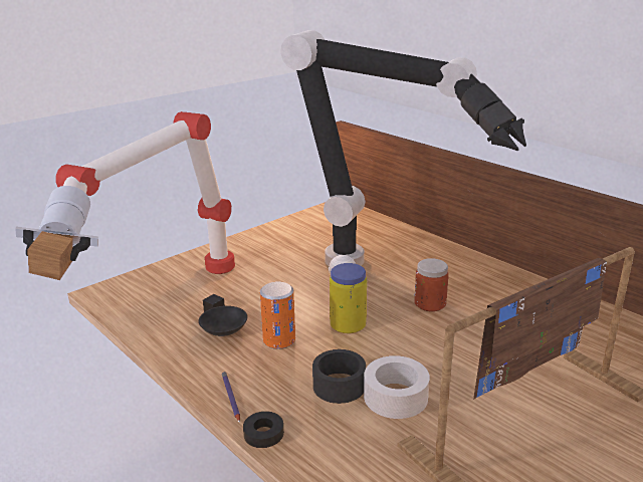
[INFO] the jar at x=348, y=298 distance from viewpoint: 4 feet
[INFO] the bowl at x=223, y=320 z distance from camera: 5 feet
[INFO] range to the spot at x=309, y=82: 5 feet
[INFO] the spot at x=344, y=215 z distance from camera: 5 feet
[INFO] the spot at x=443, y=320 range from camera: 5 feet
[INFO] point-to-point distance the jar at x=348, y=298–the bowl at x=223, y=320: 1 foot
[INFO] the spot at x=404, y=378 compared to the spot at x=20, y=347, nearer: The spot at x=404, y=378
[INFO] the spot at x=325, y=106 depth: 5 feet
